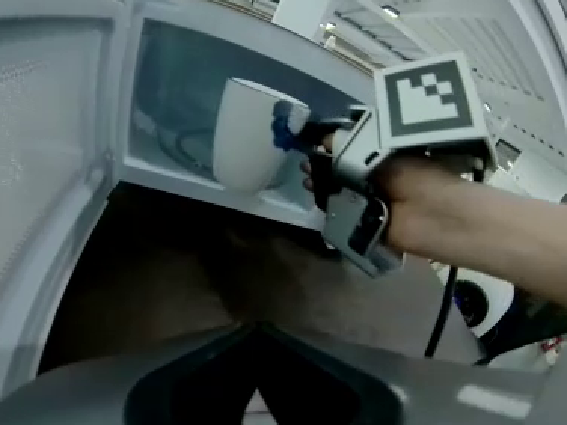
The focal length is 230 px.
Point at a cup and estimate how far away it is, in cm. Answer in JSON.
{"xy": [248, 157], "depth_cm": 20.9}
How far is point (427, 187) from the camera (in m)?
0.14
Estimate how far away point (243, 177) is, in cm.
22.4
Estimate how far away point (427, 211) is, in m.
0.15
